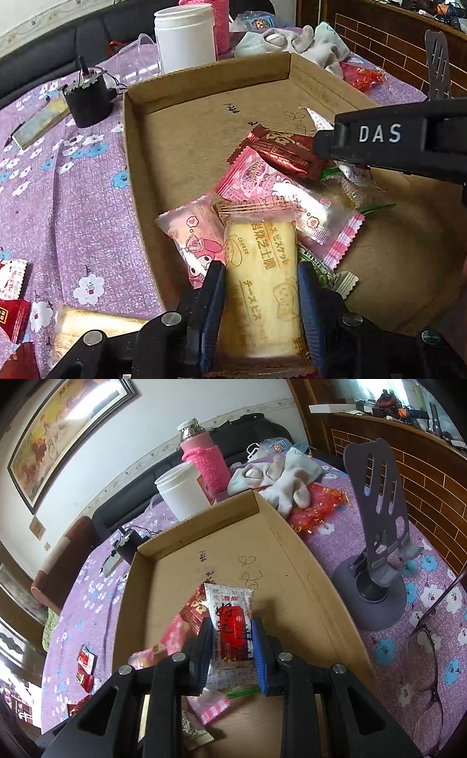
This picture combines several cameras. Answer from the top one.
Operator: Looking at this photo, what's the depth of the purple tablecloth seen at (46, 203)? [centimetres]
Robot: 20.6 centimetres
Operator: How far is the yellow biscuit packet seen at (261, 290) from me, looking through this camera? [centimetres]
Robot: 11.2 centimetres
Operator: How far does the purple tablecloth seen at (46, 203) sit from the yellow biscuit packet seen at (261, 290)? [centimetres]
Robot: 21.3 centimetres
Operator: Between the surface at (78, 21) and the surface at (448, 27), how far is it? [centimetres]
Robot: 158.6 centimetres
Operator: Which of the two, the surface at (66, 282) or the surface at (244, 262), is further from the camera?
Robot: The surface at (66, 282)
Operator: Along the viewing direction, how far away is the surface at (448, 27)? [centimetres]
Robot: 50.2 centimetres
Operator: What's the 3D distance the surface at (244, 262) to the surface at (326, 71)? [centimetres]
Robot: 22.7 centimetres
